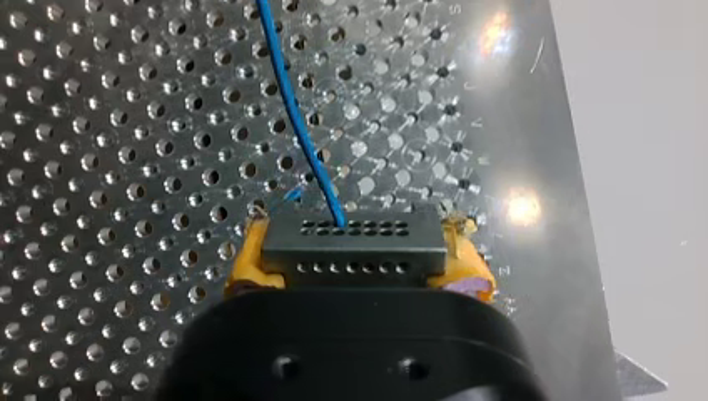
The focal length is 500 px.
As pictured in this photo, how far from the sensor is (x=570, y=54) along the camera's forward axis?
0.284 metres

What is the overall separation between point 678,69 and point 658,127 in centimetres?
3.5

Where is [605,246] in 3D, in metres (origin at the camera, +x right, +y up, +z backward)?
(0.142, -0.018, -0.287)

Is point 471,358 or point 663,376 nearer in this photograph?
point 471,358

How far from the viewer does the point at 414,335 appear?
0.262 ft

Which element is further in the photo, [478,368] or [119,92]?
[119,92]

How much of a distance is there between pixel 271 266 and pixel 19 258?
0.230 meters

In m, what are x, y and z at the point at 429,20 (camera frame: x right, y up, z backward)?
(0.040, 0.105, -0.272)

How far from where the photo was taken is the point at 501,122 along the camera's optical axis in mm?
277

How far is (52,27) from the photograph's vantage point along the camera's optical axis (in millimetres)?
276

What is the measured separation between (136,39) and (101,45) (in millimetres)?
20

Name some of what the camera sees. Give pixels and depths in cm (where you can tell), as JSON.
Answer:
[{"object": "blue cable", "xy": [293, 109]}, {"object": "connector", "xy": [351, 246], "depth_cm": 11.6}, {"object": "perforated table", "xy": [126, 126], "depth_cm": 27.5}]

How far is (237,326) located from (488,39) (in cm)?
24.2

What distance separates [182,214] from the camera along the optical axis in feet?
0.910

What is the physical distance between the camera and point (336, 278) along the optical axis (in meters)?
0.120

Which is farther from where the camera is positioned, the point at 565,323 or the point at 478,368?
the point at 565,323

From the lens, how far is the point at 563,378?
282 millimetres

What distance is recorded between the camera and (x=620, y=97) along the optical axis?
11.24 inches
